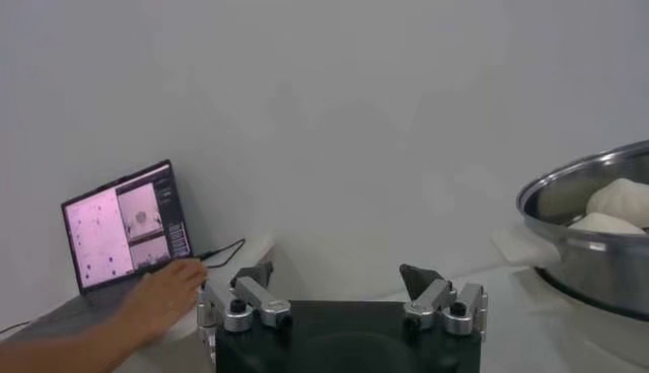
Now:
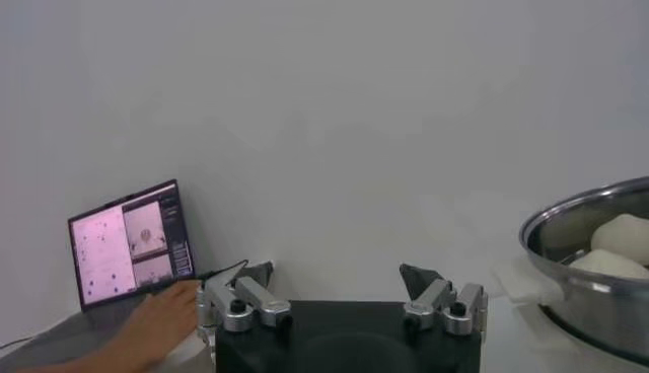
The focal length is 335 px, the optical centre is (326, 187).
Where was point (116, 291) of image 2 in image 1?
[114, 274]
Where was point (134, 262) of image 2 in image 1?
[130, 244]
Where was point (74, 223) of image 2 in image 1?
[68, 207]
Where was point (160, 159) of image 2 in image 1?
[152, 140]
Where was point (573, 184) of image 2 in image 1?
[569, 154]
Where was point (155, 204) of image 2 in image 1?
[149, 185]
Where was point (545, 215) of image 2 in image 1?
[542, 182]
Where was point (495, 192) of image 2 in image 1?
[491, 164]
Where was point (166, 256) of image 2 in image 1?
[163, 238]
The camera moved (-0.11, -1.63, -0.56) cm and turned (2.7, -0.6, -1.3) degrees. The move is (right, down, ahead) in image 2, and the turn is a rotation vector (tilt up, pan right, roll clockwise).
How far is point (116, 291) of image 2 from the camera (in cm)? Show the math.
Match in image 1: (114, 274)
Lens distortion: small
Corrected for the turn = (114, 274) rotated by (-2.7, 0.6, 1.3) degrees = (114, 286)
Parallax in y = 286 - 291 = -5 px, too small to triangulate
Depth: about 83.0 cm
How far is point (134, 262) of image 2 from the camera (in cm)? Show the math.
Match in image 1: (130, 244)
Lens distortion: small
Corrected for the turn = (130, 244) rotated by (-2.7, 0.6, 1.3) degrees = (132, 256)
Parallax in y = 256 - 262 = -6 px, too small to triangulate
Depth: about 81.7 cm
